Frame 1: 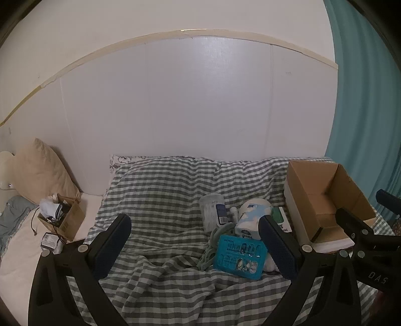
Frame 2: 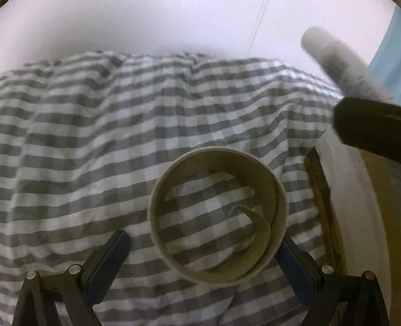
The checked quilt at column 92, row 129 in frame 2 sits 4.7in from the camera.
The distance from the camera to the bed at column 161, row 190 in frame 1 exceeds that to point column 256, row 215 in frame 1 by 5.6in.
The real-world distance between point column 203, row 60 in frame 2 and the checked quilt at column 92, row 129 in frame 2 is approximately 5.3in.
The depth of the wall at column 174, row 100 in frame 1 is 17.1in.
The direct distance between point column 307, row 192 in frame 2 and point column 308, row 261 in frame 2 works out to 3.1in.
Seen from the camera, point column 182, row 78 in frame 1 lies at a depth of 15.6in.
